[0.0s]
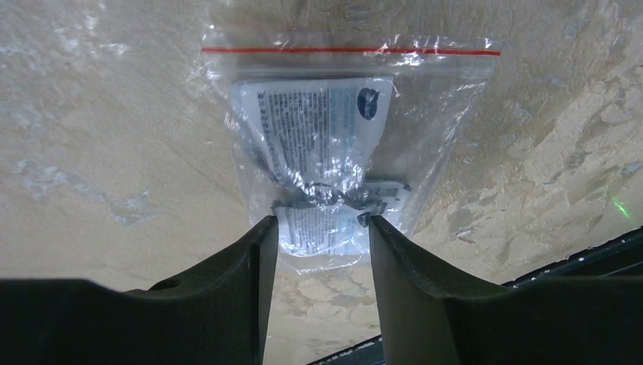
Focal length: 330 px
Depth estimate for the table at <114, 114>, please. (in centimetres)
Roughly 11.7 cm.
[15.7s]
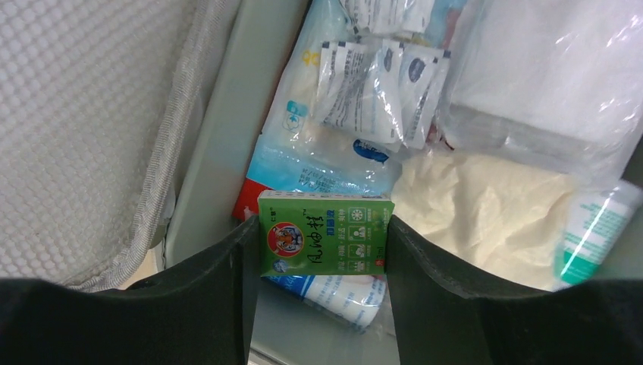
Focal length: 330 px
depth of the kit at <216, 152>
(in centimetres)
Roughly 16.8 cm.
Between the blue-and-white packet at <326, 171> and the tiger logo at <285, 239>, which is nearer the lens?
The tiger logo.
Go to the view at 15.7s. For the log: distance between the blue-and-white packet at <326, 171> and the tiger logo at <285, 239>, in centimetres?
Roughly 7.2 cm.
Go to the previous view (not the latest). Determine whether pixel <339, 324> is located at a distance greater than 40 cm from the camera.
No.
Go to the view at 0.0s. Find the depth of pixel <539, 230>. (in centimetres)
Roughly 18.3 cm.
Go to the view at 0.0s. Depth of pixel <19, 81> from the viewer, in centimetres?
Roughly 10.6 cm.
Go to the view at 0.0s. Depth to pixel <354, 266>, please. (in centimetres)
Roughly 21.2 cm.
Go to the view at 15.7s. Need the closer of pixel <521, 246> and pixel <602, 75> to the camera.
Pixel <602, 75>.
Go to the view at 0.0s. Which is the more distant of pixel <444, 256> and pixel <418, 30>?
Pixel <444, 256>.
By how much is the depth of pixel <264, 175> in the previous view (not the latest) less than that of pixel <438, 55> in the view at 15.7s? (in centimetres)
2.2 cm.
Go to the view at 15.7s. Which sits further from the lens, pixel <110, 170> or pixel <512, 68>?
Pixel <512, 68>.
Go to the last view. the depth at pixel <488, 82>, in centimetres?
Roughly 15.8 cm.
